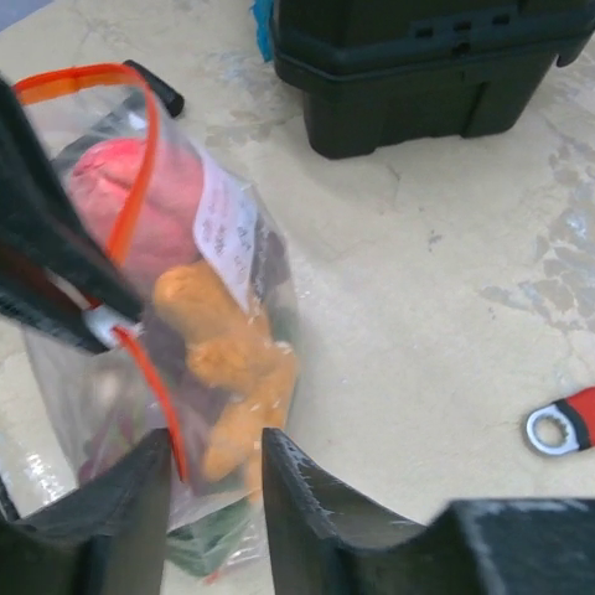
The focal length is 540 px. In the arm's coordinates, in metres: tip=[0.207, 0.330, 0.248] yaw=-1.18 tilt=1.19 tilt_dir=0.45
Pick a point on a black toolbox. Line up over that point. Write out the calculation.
Black toolbox: at (409, 71)
Spot straight below the gripper: (264, 511)
Offset right in the picture ≈ 0.113 m
Offset up in the picture ≈ 0.261 m
Picture right, in the arm's axes = (cos(yaw), sin(yaw)) = (cos(-1.18), sin(-1.18)) = (0.381, -0.925)
Picture up, in the arm's axes = (-sin(yaw), cos(yaw)) = (0.925, 0.381)
Move = offset right × picture right + offset up × picture up = 0.113 × (0.381, -0.925) + 0.261 × (0.925, 0.381) = (0.284, -0.005) m
New position = tip + move = (0.207, 0.330) + (0.284, -0.005) = (0.491, 0.325) m
Distance to move = √(0.284² + (-0.005)²) = 0.284 m
Lined up already (within 0.02 m)? 0.284 ≥ 0.02, so no
